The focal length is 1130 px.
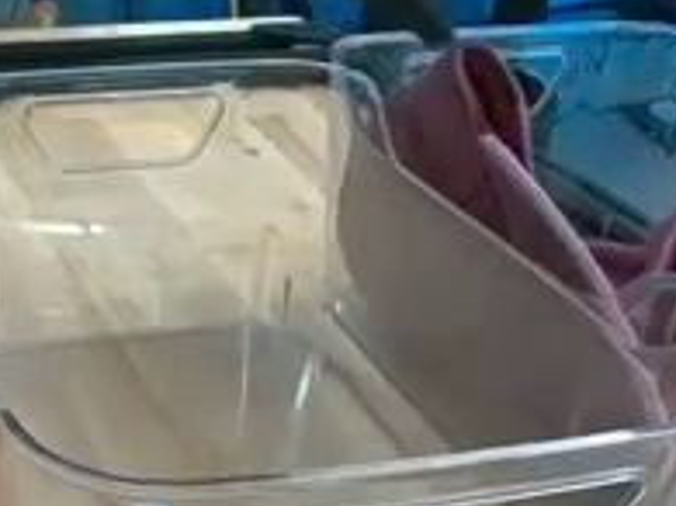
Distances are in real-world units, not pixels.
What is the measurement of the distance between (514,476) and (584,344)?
0.117m

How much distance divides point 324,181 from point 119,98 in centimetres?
17.5

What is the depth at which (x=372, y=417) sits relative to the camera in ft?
1.383

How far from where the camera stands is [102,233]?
542mm

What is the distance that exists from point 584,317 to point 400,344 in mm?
116

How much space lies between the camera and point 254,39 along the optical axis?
34.16 inches

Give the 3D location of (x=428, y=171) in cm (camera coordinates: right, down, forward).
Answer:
(2.7, -2.6, 39.9)

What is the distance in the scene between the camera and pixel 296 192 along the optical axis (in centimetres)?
62.2

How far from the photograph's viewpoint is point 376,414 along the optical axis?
0.424 metres

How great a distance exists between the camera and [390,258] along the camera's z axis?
43.1 cm

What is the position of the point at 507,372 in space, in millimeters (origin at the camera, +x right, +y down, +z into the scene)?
(50, 38, 368)

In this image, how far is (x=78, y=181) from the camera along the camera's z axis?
0.600m

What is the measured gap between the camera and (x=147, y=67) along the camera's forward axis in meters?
0.744

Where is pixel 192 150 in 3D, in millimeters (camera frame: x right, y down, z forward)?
(-86, -59, 662)

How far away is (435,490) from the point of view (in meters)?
0.216
